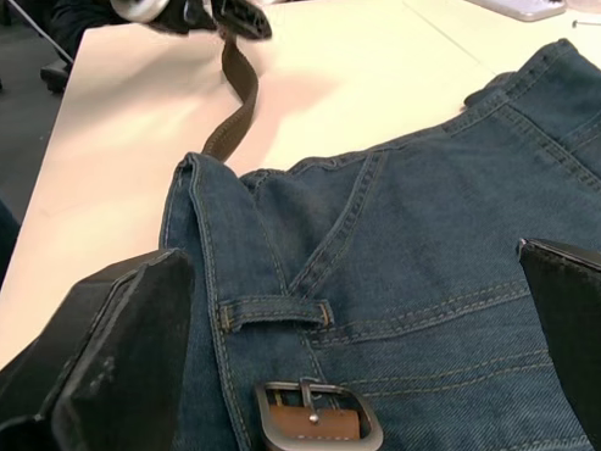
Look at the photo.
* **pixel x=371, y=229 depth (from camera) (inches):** 10.0
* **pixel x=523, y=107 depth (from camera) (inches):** 13.3
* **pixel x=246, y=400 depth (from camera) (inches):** 6.6
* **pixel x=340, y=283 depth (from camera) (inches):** 9.0
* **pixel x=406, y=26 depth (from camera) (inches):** 21.0
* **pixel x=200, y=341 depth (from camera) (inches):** 7.4
